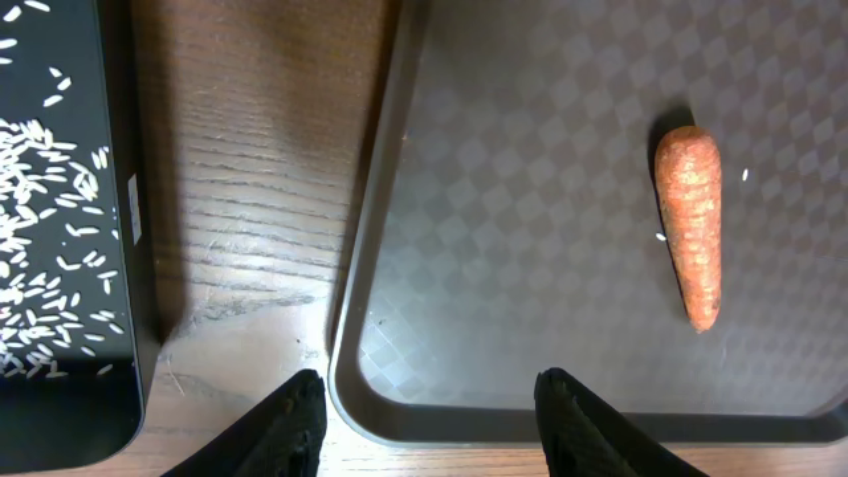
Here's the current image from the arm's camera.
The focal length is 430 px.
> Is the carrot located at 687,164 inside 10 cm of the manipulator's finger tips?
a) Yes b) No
b
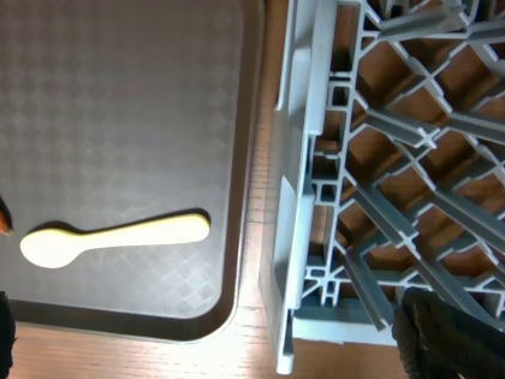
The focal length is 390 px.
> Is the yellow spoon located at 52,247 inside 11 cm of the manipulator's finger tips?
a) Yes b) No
b
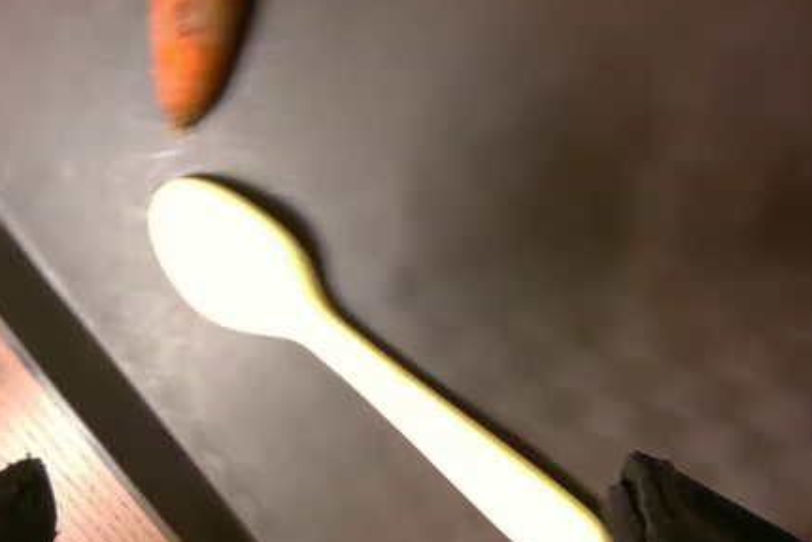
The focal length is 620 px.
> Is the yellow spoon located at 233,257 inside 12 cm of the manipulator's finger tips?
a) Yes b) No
a
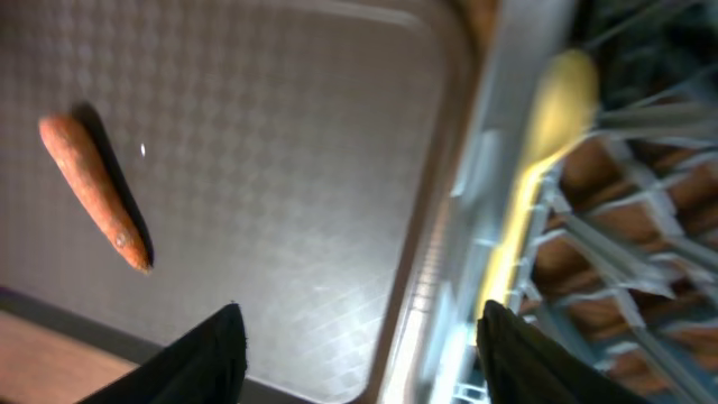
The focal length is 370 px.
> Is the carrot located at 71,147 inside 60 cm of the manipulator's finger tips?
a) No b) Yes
b
